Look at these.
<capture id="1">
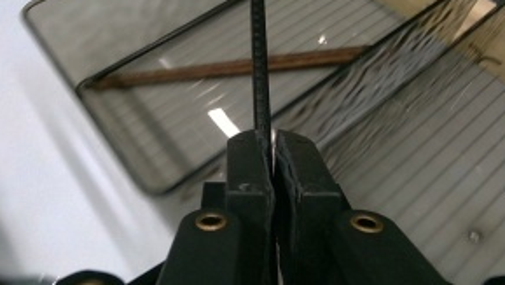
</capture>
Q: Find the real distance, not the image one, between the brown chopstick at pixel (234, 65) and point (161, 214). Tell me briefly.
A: roughly 12.0 cm
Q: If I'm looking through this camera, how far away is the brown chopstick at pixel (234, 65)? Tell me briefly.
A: Depth: 28.0 cm.
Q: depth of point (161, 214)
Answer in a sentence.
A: I'd say 23.3 cm.
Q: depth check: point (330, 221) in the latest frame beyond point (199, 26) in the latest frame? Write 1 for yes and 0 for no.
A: 0
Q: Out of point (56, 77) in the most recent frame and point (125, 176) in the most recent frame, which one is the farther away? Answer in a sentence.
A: I think point (56, 77) in the most recent frame.
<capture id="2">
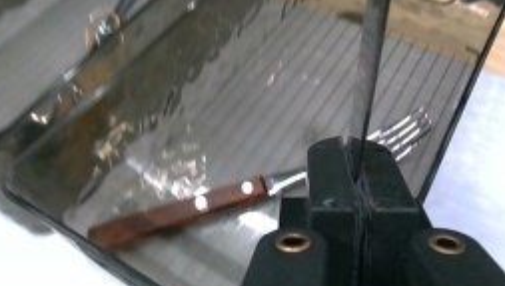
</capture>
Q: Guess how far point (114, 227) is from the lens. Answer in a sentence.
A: It's roughly 24.4 cm from the lens.
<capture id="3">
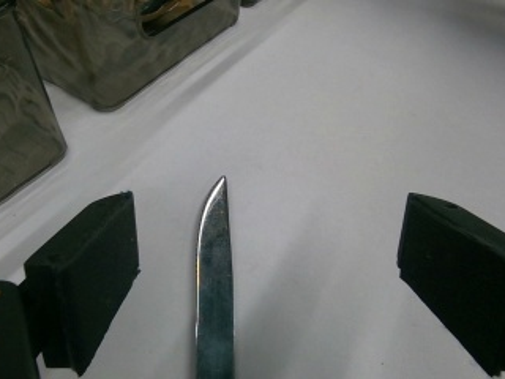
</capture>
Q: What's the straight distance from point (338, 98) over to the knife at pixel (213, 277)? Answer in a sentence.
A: It comes to 15.2 cm.
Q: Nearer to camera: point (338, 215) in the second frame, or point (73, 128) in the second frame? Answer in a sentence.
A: Point (338, 215) in the second frame is nearer.
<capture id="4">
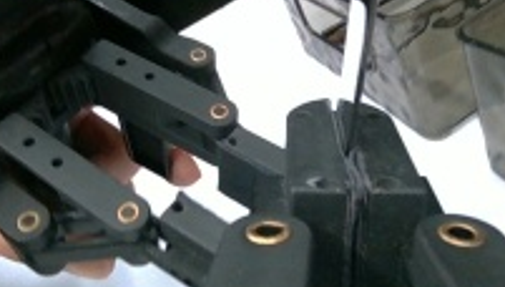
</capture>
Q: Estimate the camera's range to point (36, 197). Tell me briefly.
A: 14.4 cm.
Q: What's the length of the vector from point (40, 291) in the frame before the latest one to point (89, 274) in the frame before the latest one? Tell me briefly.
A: Around 1.0 cm, point to point.
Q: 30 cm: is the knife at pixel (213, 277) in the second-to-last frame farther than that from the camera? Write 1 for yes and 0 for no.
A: 0
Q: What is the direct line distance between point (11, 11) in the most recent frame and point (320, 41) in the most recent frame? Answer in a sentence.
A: It comes to 21.8 cm.
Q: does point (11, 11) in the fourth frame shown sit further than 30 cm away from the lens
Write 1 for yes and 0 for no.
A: 0
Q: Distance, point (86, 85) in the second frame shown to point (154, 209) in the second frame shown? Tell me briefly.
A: About 7.4 cm apart.
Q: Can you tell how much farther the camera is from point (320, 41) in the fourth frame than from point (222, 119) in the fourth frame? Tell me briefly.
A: Roughly 19.5 cm farther from the camera.
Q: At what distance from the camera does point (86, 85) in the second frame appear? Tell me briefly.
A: Depth: 23.3 cm.
